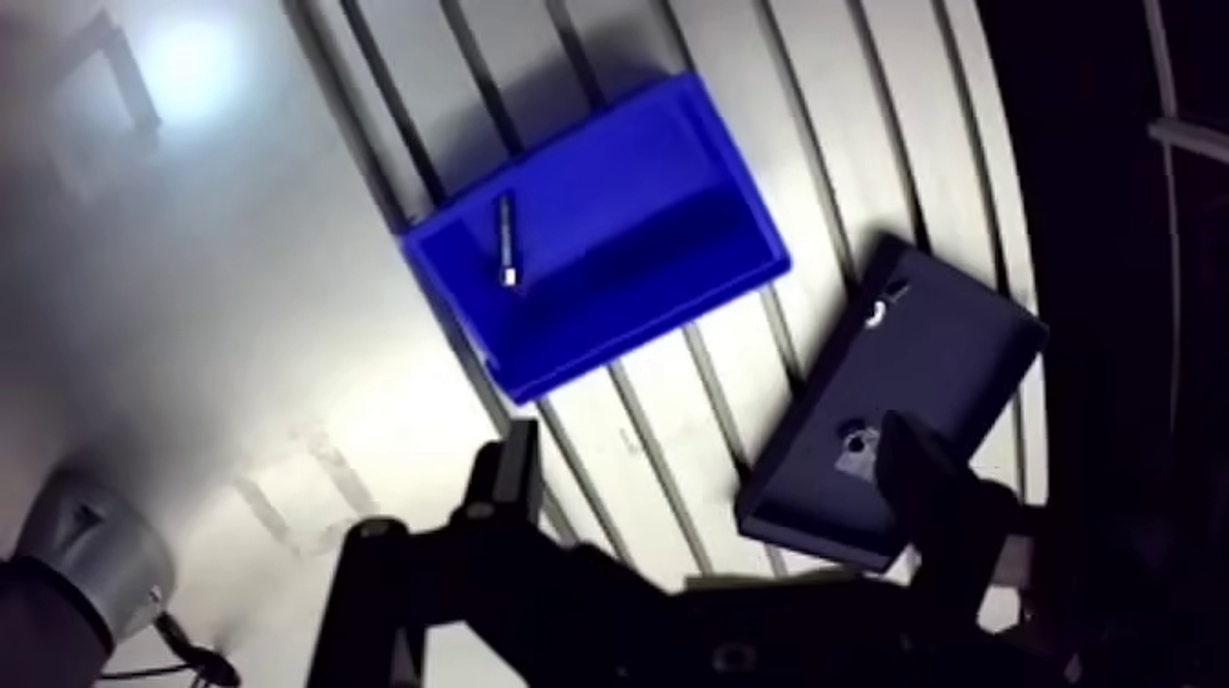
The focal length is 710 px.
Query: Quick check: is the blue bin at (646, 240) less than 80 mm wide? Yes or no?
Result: No.
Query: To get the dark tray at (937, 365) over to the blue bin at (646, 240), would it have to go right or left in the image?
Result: Left.
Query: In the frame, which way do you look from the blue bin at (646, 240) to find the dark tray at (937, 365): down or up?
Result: Down.
